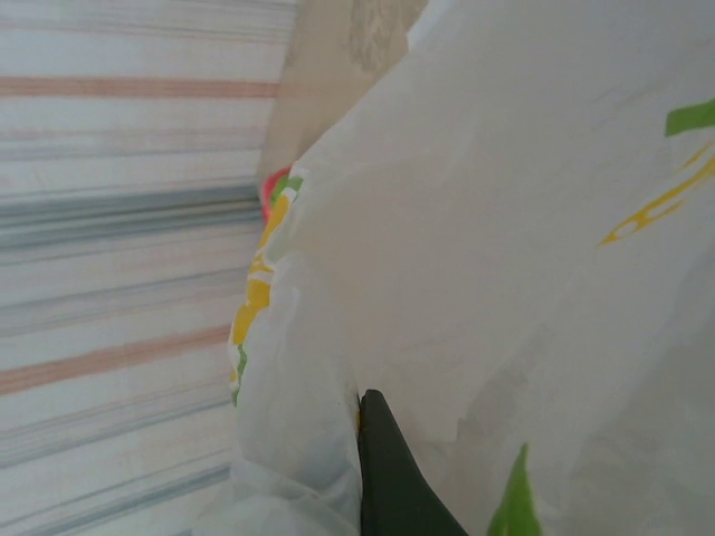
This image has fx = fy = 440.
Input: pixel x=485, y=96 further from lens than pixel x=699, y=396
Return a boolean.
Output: True
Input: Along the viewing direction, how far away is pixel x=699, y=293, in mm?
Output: That's 190 mm.
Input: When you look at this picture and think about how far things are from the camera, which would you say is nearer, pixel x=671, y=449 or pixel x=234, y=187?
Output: Pixel x=671, y=449.
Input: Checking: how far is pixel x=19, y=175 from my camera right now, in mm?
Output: It's roughly 658 mm from the lens.
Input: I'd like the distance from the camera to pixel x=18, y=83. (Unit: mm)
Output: It's about 517 mm away.
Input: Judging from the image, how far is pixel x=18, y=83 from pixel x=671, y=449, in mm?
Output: About 695 mm.
